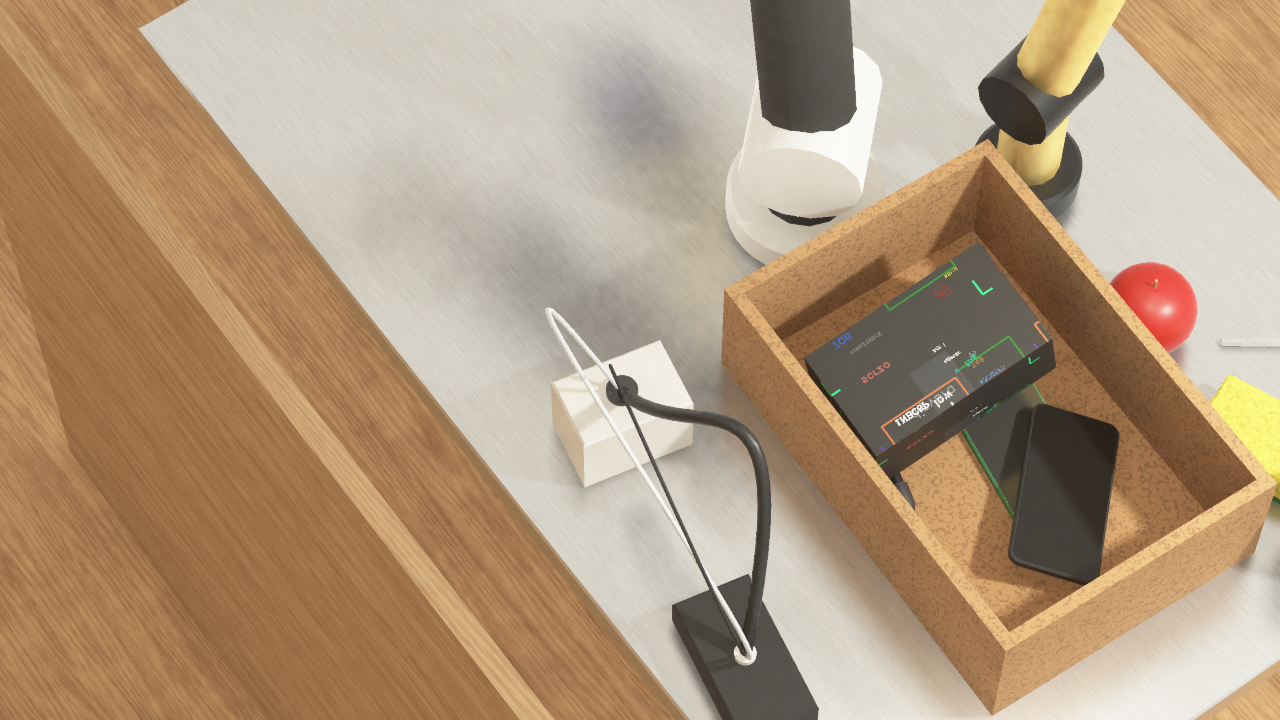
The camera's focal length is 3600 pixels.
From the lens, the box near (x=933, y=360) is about 9.4 ft away.
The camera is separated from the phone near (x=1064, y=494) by 9.5 ft.
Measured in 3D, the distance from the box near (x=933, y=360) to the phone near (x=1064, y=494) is 0.5 ft.
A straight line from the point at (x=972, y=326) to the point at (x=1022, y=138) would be 0.6 ft long.
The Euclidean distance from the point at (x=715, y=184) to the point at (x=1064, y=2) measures 1.3 ft.
